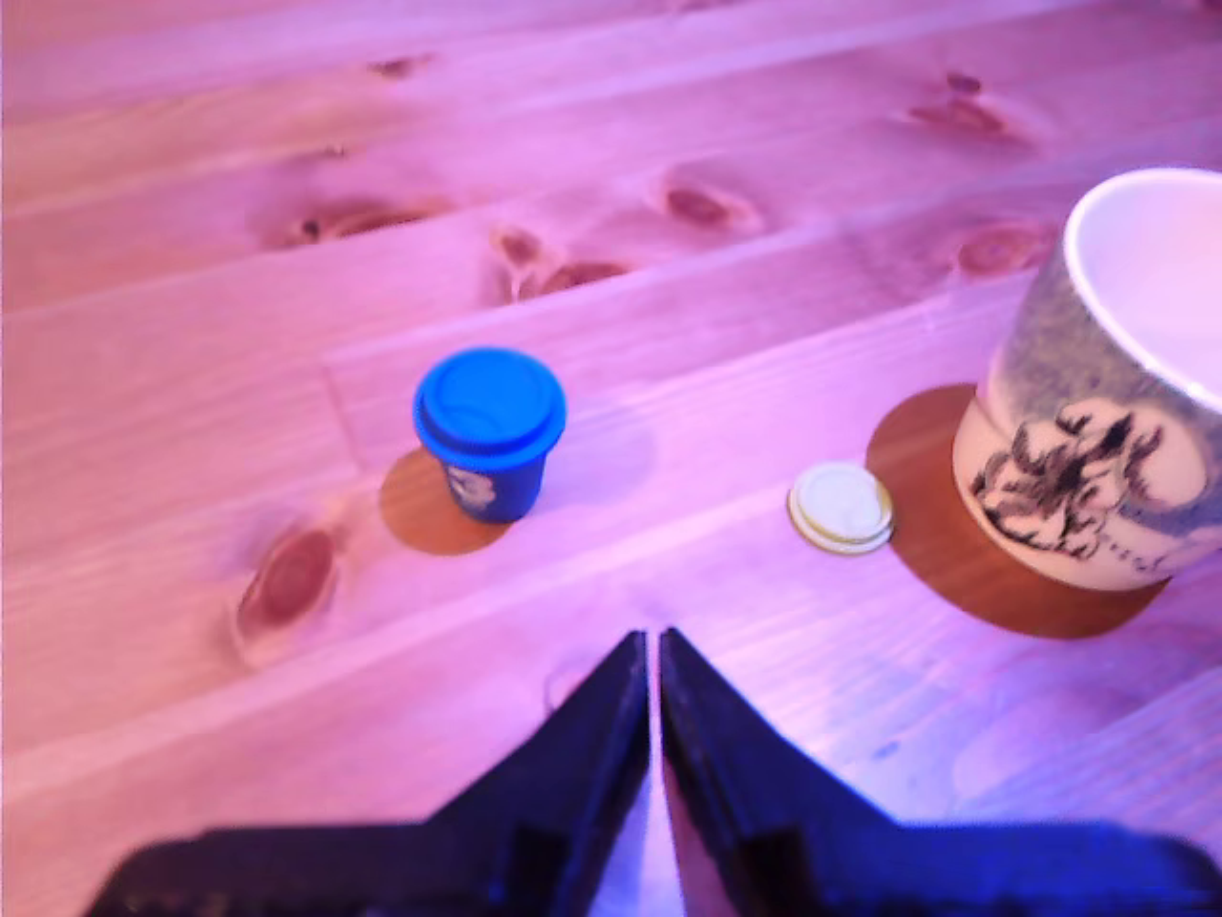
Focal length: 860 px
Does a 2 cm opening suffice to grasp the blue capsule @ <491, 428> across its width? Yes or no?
No.
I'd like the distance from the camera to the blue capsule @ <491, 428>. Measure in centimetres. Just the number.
20.3
